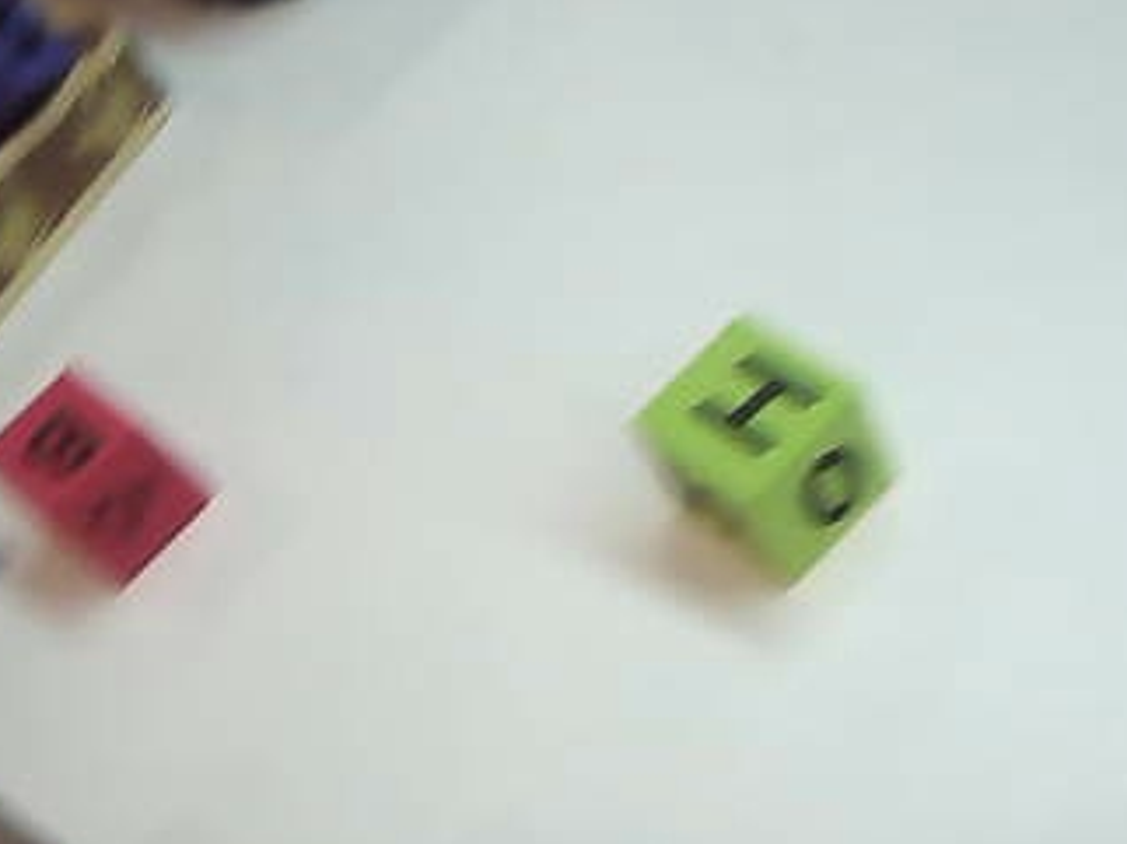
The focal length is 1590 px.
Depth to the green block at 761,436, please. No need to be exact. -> 45 centimetres.
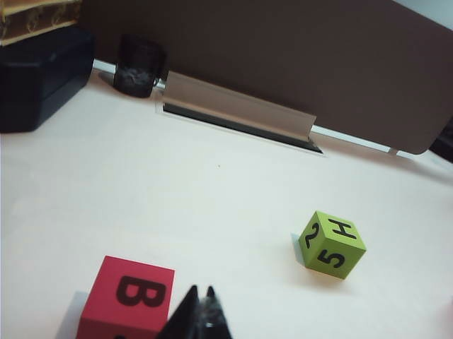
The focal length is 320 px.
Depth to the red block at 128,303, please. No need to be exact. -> 20 centimetres.
